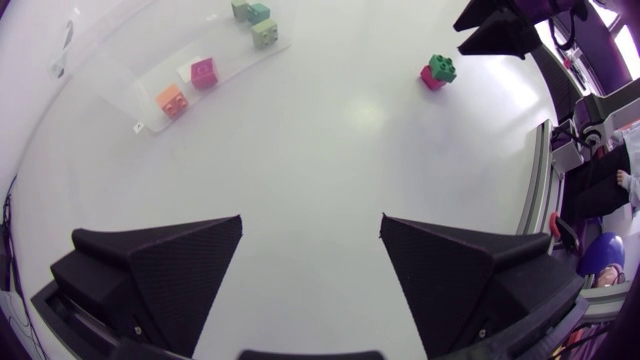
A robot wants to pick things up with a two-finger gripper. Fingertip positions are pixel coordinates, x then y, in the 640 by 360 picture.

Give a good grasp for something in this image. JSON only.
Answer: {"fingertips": [[418, 62], [453, 91]]}

